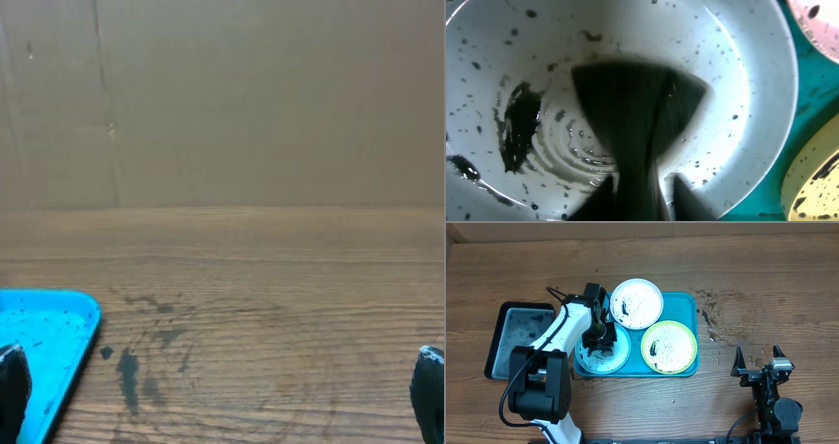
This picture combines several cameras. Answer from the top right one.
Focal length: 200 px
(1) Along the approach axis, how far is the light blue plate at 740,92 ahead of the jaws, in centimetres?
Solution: 3.0 centimetres from the fingertips.
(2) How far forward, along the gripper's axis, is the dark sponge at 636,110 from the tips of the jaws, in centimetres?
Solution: 0.9 centimetres ahead.
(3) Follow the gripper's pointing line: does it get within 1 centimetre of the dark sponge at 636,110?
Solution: No.
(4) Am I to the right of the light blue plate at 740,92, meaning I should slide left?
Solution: No.
